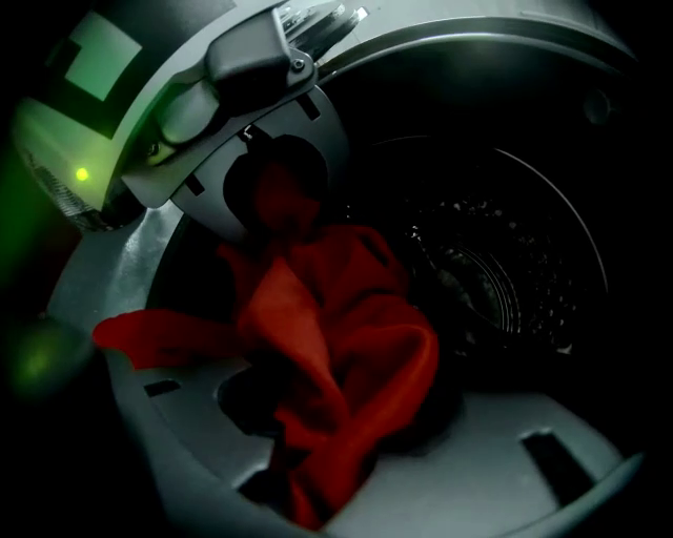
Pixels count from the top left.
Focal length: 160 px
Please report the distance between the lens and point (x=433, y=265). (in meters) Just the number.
0.419
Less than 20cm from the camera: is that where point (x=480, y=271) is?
Nope.
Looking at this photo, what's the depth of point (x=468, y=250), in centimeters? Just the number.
36.4
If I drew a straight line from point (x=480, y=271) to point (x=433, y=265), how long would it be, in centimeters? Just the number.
12.8
